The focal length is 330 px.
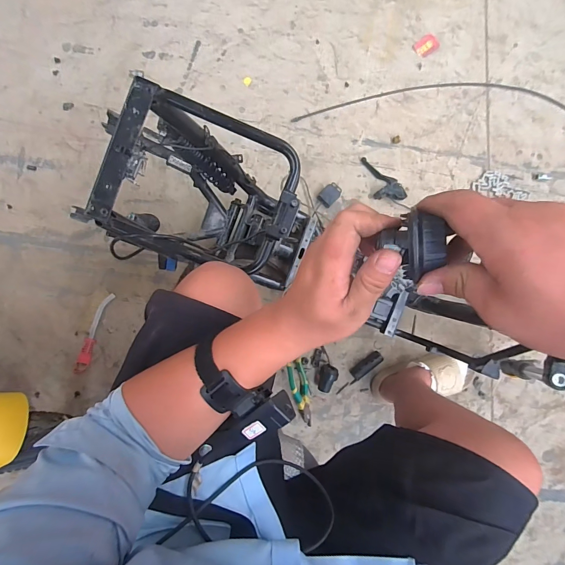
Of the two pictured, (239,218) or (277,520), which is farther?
(239,218)

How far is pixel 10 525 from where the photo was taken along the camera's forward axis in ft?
0.660

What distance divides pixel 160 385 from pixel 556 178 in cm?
125.8

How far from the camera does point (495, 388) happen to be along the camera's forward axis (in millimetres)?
968

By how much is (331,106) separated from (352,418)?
910 millimetres

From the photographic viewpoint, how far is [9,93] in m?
0.931

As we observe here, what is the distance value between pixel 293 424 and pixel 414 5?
128.7cm

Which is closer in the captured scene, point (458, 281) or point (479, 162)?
point (458, 281)

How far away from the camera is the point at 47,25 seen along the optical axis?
0.948 meters

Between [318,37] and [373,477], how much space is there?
1.139 meters

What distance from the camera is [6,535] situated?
0.194 meters

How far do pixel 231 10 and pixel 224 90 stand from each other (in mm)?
254

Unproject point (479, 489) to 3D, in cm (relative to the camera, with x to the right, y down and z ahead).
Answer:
(24.3, 25.6, 41.1)

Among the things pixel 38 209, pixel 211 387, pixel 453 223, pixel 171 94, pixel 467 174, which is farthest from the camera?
pixel 467 174

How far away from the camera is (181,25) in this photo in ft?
3.254

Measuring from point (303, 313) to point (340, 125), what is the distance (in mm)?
887

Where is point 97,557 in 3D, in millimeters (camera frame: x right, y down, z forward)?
(-123, 183, 211)

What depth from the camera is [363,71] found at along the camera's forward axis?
3.313 feet

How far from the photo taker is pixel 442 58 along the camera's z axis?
1.032m

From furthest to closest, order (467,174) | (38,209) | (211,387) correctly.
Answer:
(467,174), (38,209), (211,387)

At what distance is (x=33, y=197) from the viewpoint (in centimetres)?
90.0

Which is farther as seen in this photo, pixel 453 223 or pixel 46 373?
pixel 46 373

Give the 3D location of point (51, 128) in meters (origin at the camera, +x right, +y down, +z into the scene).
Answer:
(-0.665, -0.442, 0.940)
